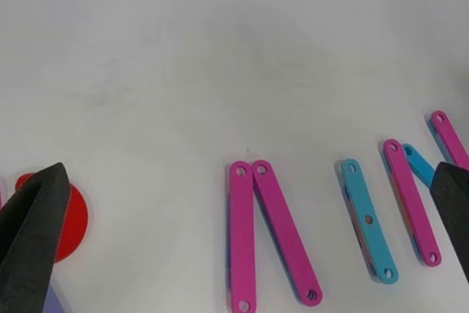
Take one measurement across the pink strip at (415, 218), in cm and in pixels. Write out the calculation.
Physical size ≈ 12.9 cm
Endpoints: (387, 139), (433, 266)
Apparent size = sqrt((433 - 387)^2 + (266 - 139)^2) = 135 px
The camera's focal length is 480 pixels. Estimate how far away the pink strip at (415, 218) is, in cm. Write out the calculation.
Depth = focal length * physical size / apparent size = 480 * 12.9 / 135 = 45.9 cm
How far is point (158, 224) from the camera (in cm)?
37.4
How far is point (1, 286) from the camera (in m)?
0.083
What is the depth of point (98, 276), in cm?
34.6
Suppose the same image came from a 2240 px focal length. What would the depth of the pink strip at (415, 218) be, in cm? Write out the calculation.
Depth = focal length * physical size / apparent size = 2240 * 12.9 / 135 = 214.0 cm
